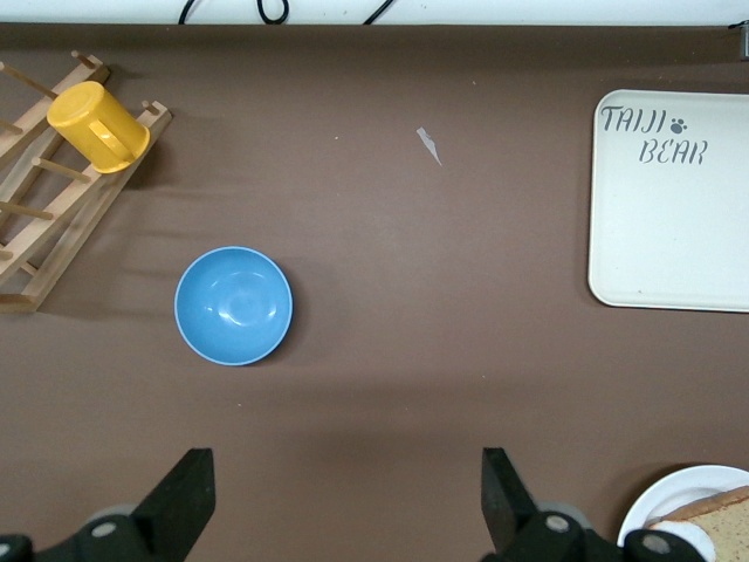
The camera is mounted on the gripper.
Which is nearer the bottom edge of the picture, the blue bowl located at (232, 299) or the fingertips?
the fingertips
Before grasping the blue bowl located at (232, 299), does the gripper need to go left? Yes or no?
yes
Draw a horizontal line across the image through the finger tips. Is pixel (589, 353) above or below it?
above
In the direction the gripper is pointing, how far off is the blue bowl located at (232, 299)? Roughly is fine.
39cm
